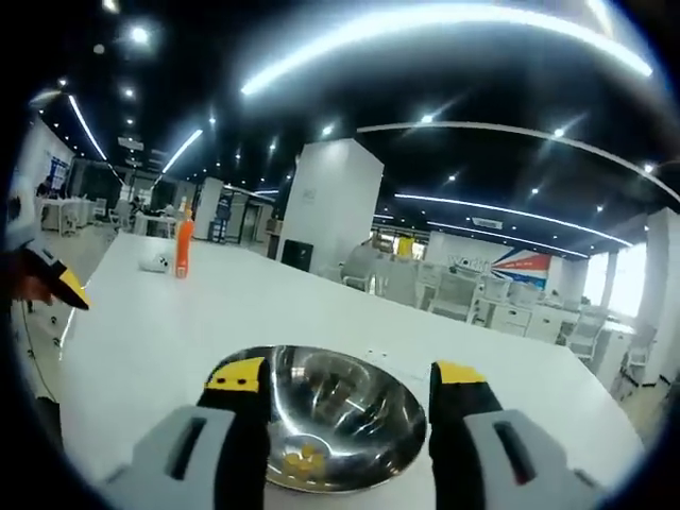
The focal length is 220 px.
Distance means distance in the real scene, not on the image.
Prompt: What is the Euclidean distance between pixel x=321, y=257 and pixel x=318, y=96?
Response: 224 cm

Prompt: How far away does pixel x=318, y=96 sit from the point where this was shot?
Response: 242 cm

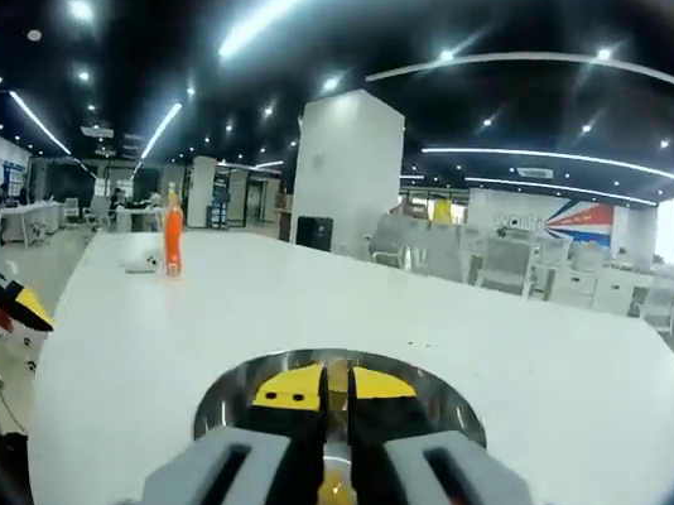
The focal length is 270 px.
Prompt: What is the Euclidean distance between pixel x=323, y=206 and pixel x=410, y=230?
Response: 130 cm

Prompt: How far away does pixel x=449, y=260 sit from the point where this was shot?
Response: 209 cm

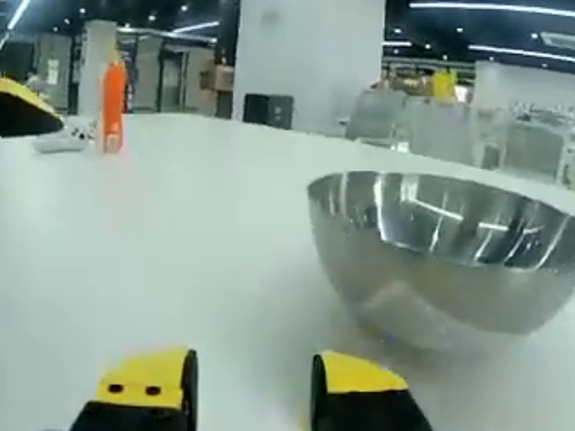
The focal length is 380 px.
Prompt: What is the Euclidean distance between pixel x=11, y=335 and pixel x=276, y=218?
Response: 34 cm

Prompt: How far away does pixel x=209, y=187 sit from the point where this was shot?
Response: 57 cm

